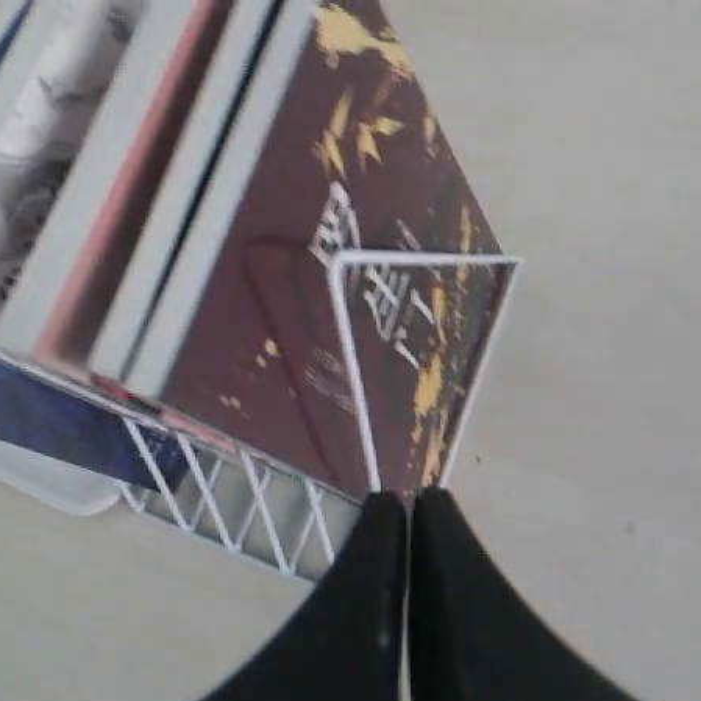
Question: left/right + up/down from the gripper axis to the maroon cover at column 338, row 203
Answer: 2.1 cm left, 2.8 cm up.

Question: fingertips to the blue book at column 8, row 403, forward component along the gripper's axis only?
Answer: About 15.3 cm.

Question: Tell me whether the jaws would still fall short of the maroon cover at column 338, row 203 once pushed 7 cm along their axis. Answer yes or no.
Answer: Yes.

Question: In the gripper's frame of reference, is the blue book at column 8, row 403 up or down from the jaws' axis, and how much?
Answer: 4.6 cm down.

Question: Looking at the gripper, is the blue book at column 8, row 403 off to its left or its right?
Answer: Left.

